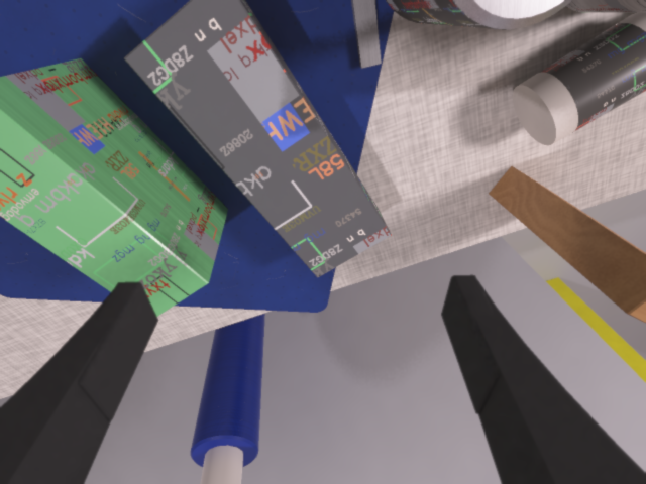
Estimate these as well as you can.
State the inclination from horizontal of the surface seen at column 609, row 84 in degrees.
13 deg
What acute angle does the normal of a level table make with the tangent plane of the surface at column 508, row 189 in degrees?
0 deg
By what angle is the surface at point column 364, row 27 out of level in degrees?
0 deg
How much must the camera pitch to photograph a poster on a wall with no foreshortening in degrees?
56 deg
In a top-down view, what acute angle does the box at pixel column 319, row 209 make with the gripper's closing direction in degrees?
58 deg
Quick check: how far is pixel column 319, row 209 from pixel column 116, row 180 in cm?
12.6 centimeters
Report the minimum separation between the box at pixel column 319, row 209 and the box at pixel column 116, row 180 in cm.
3.6 centimeters
